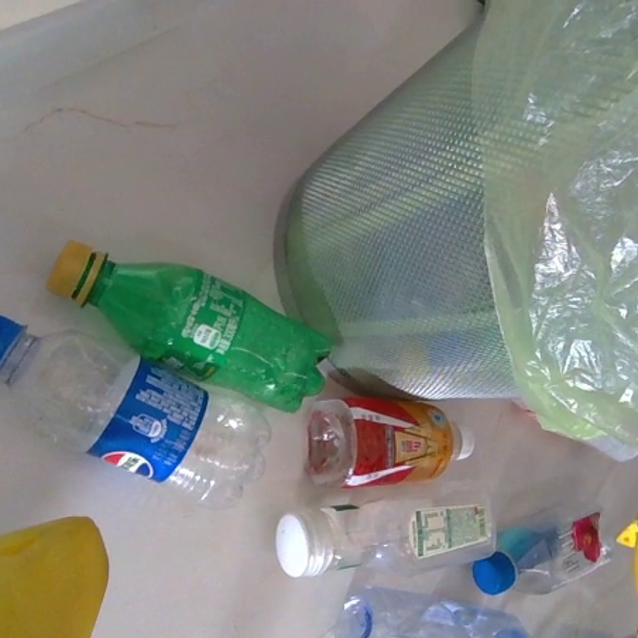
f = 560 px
If I nudge the green bottle at 194,323 horizontally to decrease its separation from the gripper, does it move right or left? Format: JSON
Answer: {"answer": "right"}
To slide the green bottle at 194,323 toward the centre of the photo, which side of it should you push on, left or right? Format: JSON
Answer: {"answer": "left"}
